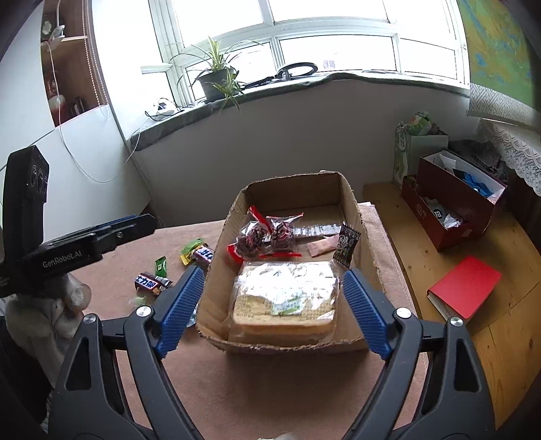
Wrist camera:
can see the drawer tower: no
measured depth of the spot at pixel (278, 159): 29.9in
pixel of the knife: not found
